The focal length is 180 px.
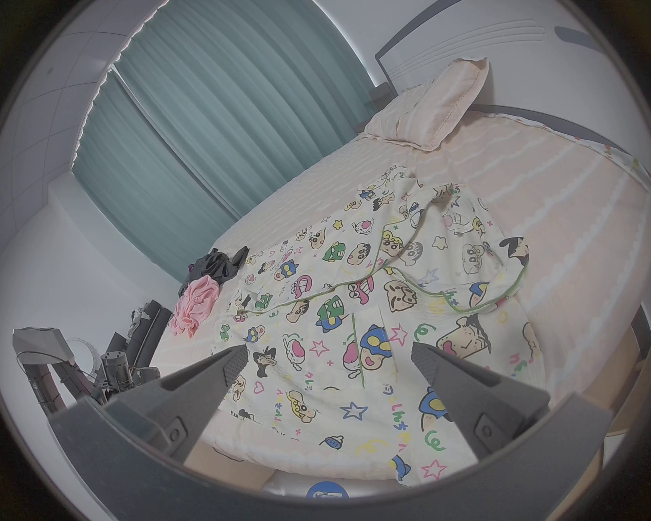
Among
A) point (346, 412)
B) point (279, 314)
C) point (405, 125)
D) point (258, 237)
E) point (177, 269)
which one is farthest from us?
point (177, 269)

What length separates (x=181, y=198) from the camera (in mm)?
1453

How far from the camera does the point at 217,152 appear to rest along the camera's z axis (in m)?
1.27

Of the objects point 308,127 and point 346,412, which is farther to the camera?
point 308,127

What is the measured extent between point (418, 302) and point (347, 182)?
48.5cm

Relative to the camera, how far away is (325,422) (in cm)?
14.7

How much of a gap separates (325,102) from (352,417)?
178.4cm

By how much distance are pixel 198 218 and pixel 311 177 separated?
1.47 m

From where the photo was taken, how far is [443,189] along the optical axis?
0.23m

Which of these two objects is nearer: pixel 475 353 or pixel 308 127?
pixel 475 353

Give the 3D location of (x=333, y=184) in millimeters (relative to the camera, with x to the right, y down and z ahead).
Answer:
(32, -280, 616)

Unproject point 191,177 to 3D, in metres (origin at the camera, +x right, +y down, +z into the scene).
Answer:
(-1.305, -0.813, 1.355)

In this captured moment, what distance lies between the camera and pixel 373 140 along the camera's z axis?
739mm

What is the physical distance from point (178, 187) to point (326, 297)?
2033 millimetres

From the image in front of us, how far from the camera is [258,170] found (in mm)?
1430

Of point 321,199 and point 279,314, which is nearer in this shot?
point 279,314

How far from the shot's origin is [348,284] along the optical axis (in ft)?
0.86

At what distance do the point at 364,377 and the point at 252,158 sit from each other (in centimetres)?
171.7

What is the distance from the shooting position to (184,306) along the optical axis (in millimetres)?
562

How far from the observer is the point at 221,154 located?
1288mm

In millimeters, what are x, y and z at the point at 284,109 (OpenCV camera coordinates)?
(-326, -1233, 1135)

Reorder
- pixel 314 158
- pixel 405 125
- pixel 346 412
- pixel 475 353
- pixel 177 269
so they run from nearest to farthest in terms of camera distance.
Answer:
pixel 475 353 < pixel 346 412 < pixel 405 125 < pixel 314 158 < pixel 177 269

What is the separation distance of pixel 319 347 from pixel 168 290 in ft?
8.94
